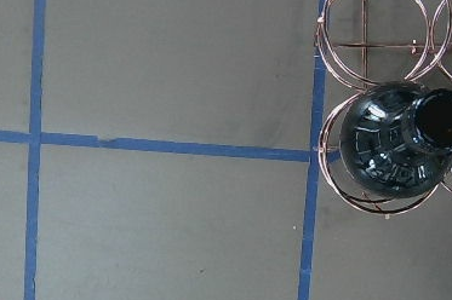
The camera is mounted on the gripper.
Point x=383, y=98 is 160 mm above the work surface.
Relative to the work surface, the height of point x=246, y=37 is 0 mm.
